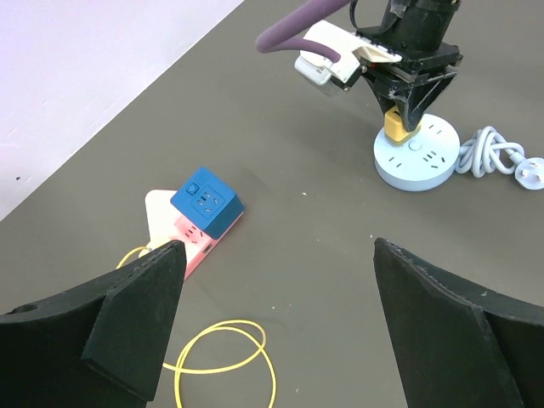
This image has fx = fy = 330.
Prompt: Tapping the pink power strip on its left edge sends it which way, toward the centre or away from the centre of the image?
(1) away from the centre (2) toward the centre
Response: (2) toward the centre

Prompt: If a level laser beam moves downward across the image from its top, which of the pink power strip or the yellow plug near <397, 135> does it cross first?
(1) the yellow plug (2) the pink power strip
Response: (1) the yellow plug

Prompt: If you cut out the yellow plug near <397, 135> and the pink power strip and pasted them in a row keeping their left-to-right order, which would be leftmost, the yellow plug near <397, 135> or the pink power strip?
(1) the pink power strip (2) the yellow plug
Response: (1) the pink power strip

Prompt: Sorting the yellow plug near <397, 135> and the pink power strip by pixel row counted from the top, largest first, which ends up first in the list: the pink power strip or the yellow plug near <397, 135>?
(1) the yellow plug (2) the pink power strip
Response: (2) the pink power strip

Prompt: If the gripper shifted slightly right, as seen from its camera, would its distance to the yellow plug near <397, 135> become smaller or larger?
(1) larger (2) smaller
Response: (2) smaller

